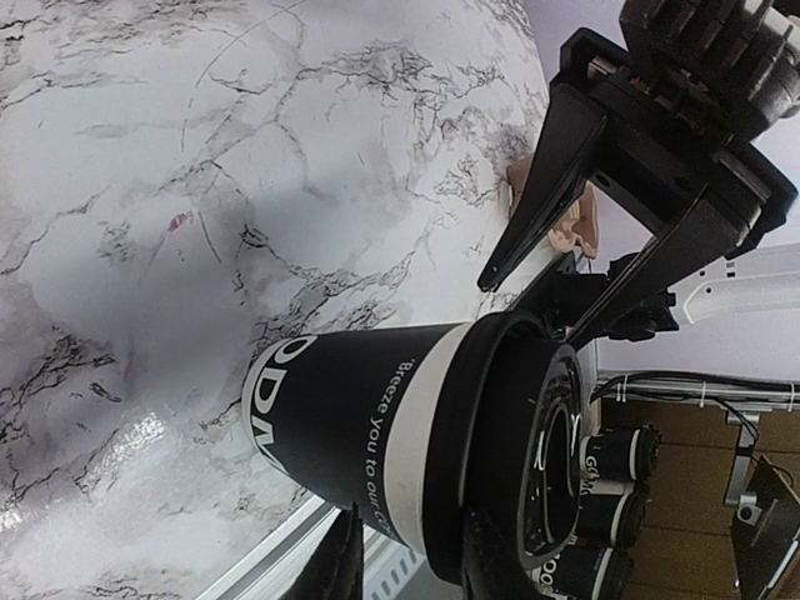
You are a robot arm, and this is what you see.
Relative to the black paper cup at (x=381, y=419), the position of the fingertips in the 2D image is lower.
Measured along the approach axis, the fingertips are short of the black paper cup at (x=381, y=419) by 0.9 in.
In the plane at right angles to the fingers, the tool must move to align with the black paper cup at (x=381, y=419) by 0.3 in to the left and 0.6 in up.
